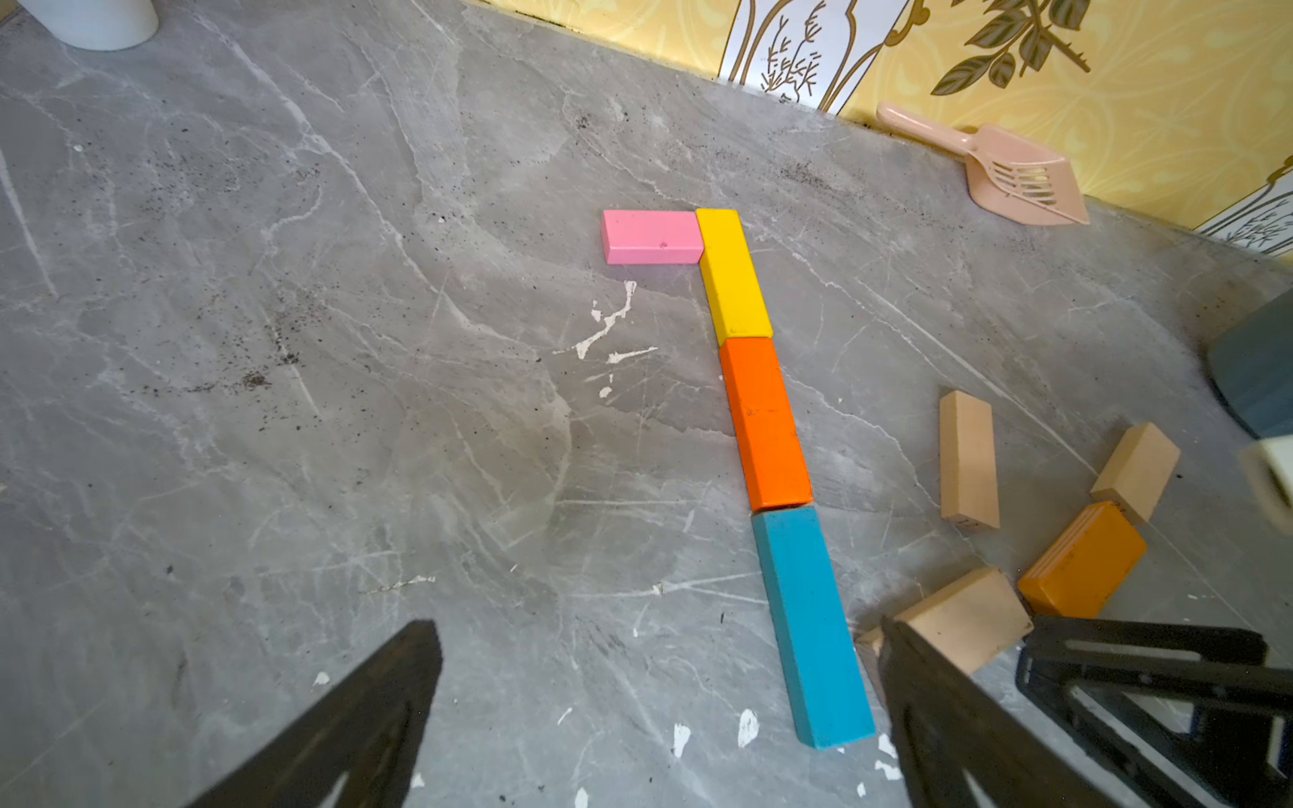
Lengthwise, the orange block located at (778, 486) comes in at around 3.5 in.
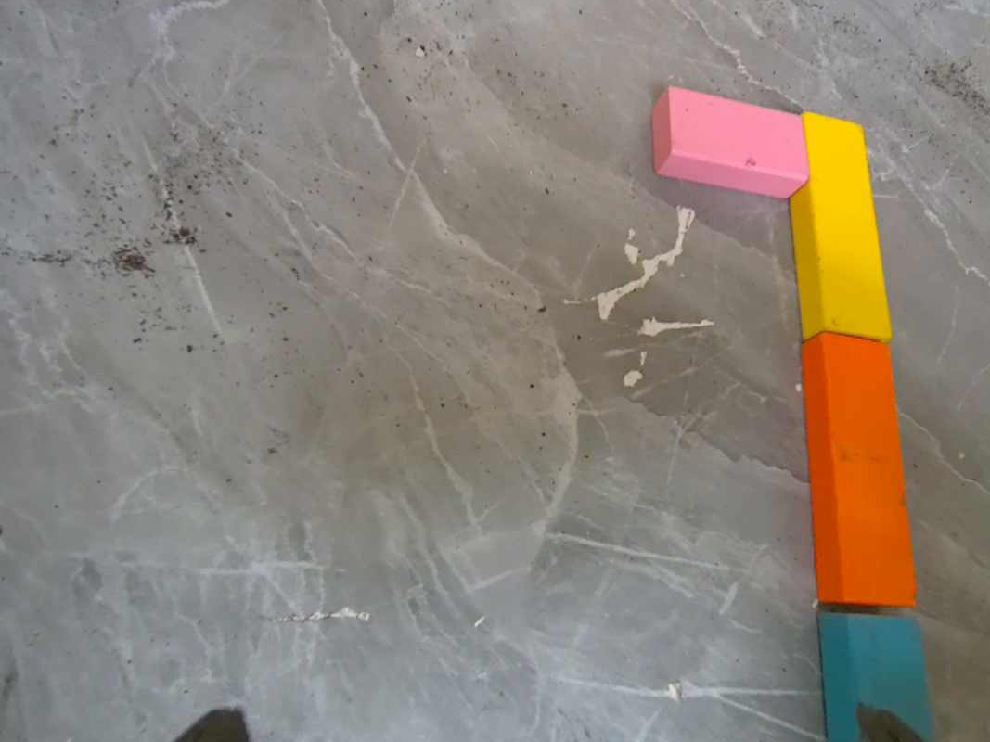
Lengthwise, the yellow bar located at (841, 278) comes in at around 3.5 in.
